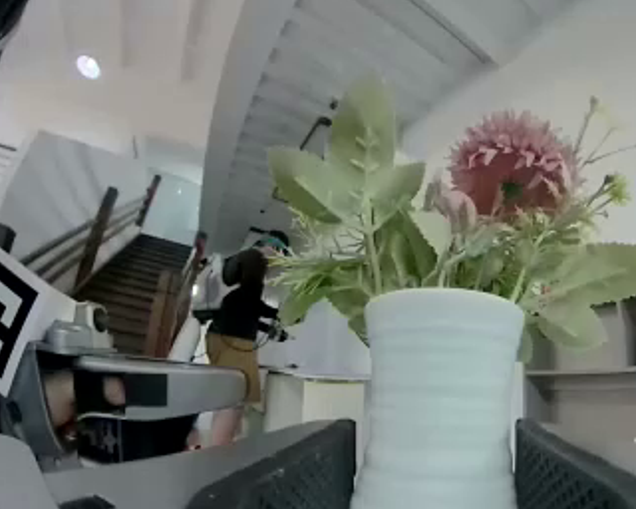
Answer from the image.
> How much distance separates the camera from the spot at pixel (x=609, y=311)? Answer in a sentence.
Looking through the camera, the spot at pixel (x=609, y=311) is about 441 mm away.
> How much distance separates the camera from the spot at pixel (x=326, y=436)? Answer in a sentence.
Looking through the camera, the spot at pixel (x=326, y=436) is about 92 mm away.
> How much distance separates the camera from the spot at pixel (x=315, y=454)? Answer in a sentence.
Looking through the camera, the spot at pixel (x=315, y=454) is about 83 mm away.
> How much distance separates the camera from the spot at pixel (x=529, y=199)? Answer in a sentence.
Looking through the camera, the spot at pixel (x=529, y=199) is about 94 mm away.
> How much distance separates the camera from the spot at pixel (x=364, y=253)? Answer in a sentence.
Looking through the camera, the spot at pixel (x=364, y=253) is about 118 mm away.
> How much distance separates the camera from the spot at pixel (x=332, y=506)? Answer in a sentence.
Looking through the camera, the spot at pixel (x=332, y=506) is about 88 mm away.
